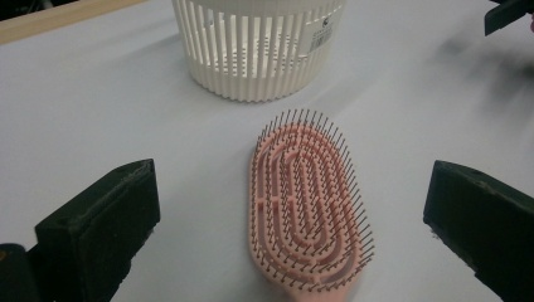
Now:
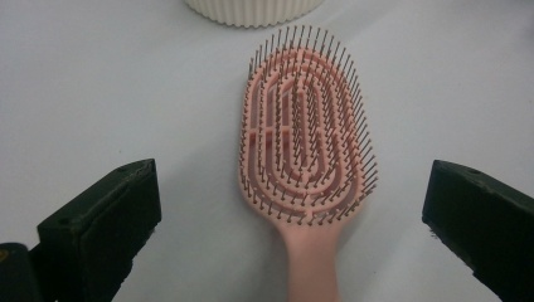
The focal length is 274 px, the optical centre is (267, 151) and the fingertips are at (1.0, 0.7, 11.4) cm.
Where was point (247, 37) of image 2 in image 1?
[249, 110]
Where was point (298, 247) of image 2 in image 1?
out of view
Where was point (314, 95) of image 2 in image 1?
[312, 166]
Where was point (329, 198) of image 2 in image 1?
[333, 265]
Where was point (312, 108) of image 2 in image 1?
[312, 179]
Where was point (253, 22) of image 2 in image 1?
[254, 97]
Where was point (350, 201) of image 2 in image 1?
[351, 267]
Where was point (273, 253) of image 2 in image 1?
out of view
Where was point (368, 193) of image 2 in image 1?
[367, 260]
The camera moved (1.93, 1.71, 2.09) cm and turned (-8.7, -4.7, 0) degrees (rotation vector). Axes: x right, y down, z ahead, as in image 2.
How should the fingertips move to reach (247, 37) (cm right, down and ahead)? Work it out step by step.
Match in image 1: (249, 110)
Lens distortion: small
Without the rotation = (249, 110) rotated by (8.7, 4.7, 0) degrees = (271, 66)
Shift in y = 66 - 37 = 29 px
Pixels from centre = 66 - 151 = -85 px
Depth = (focal length × move down - pixels from centre × move ahead) / shift = (274 × 1.71 - (-85) × 2.09) / 29 = (468.54 - (-177.65)) / 29 = 646.19 / 29 = 22.3 cm
Right of the camera = (x - centre x) × depth / focal length = (247 - 267) × 22.3 / 274 = -1.6 cm
Down from the camera = (y - centre y) × depth / focal length = (37 - 151) × 22.3 / 274 = -9.3 cm
From the fingertips = (right, down, depth) - fingertips = (-1.6, -9.3, 22.3) - (1.0, 0.7, 11.4) = (-2.6, -10.0, 10.9) cm
Between the fingers? no
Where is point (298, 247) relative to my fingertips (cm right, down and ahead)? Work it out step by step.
Match in image 1: out of view, so can't triangulate
Depth by eye ≈ 12.2 cm
Right of the camera = (x - centre x) × depth / focal length = (298 - 267) × 12.2 / 274 = 1.4 cm
Down from the camera = (y - centre y) × depth / focal length = (247 - 151) × 12.2 / 274 = 4.3 cm
From the fingertips = (right, down, depth) - fingertips = (1.4, 4.3, 12.2) - (1.0, 0.7, 11.4) = (0.4, 3.6, 0.8) cm
Between the fingers? no
